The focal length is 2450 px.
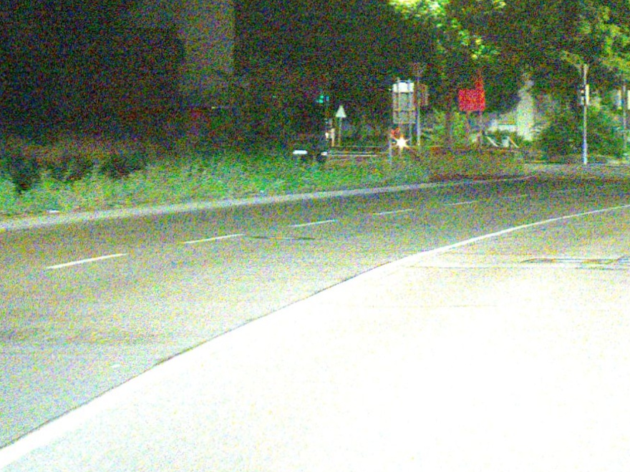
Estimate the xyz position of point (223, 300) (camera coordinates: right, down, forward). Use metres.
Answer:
(-0.81, 0.57, 21.87)

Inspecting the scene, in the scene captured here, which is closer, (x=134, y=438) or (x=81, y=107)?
(x=134, y=438)

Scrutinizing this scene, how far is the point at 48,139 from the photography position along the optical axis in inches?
2686

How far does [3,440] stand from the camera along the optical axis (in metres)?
11.8

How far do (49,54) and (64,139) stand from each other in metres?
2.19

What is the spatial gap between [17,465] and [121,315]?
8.92m

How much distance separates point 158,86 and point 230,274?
45184 mm

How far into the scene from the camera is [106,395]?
1393 cm

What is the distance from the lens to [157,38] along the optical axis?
64.0 metres

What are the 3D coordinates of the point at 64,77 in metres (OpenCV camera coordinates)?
(-6.03, -3.79, 59.01)

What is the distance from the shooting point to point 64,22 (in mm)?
59123

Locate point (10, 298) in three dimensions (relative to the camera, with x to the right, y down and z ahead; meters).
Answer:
(-2.67, 0.55, 21.59)

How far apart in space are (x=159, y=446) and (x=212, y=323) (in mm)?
7400

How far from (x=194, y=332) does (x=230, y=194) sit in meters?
28.5

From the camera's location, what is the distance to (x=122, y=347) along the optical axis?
1697 centimetres

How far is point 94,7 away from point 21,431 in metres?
52.9

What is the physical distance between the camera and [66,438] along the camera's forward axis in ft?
39.7

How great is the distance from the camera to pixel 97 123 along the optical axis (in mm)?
62056

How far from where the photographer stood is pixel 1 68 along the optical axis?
5563 cm
